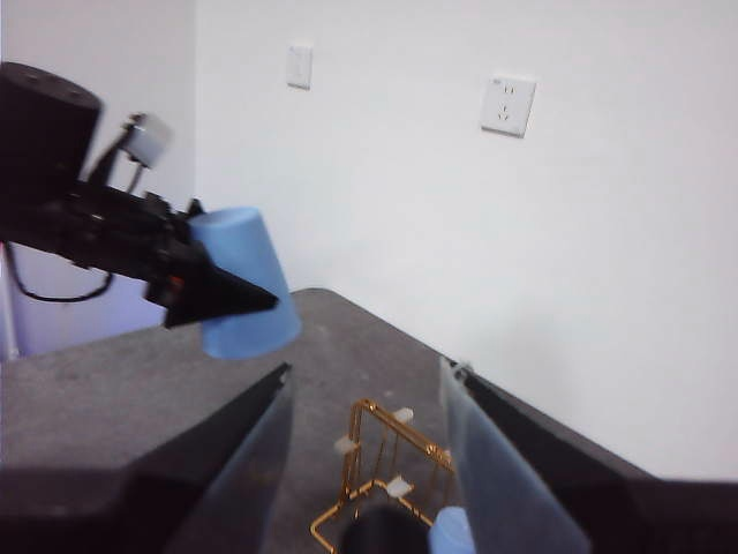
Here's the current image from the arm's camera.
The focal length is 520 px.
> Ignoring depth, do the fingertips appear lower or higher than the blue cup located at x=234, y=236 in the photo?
lower
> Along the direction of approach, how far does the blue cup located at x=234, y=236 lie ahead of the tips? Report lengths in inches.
approximately 10.1 inches
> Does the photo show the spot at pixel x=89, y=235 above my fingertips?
yes
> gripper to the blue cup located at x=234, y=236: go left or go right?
left
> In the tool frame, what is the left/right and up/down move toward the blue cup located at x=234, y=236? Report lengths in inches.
left: 4.1 inches and down: 1.5 inches
